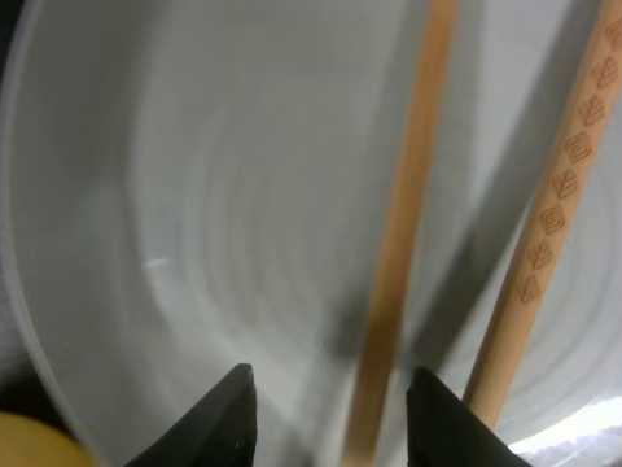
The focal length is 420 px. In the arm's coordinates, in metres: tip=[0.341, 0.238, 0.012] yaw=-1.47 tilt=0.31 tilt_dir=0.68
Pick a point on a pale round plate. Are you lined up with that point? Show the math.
Pale round plate: pixel (202, 114)
Where the gripper would land: (335, 352)
Error right in the image ~ -0.034 m
Error up in the image ~ 0.062 m
Image right, in the arm's axes = (cos(yaw), sin(yaw)) = (cos(-1.47), sin(-1.47)) = (0.101, -0.995)
Image up, in the arm's axes = (-sin(yaw), cos(yaw)) = (0.995, 0.101)
Move = error right * image right + error up * image up = -0.034 * (0.101, -0.995) + 0.062 * (0.995, 0.101) = (0.058, 0.040) m
Goal = tip + move = (0.341, 0.238) + (0.058, 0.040) = (0.399, 0.278) m
Distance to move = sqrt(0.058**2 + 0.040**2) = 0.070 m
Lined up (within 0.02 m)? 0.070 >= 0.02, so no
